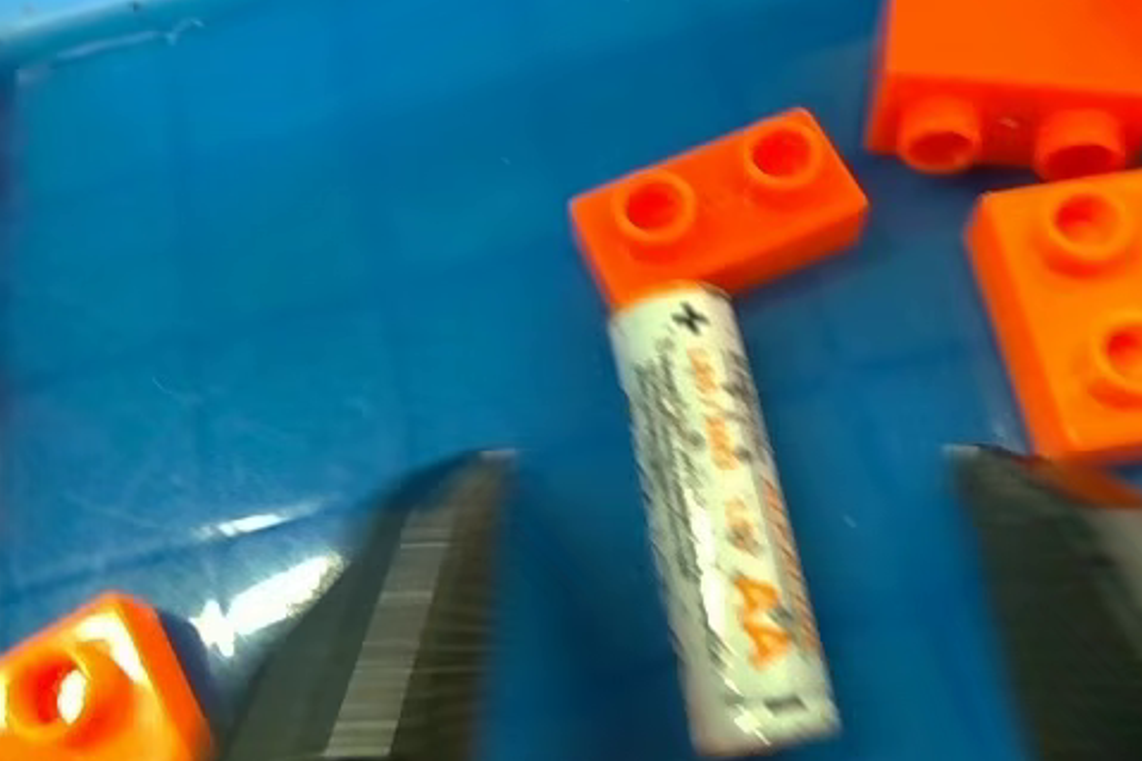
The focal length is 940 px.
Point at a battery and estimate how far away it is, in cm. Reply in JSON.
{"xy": [721, 533], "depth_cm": 10.1}
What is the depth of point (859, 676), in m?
0.103
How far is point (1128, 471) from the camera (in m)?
0.106
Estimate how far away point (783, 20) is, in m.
0.136
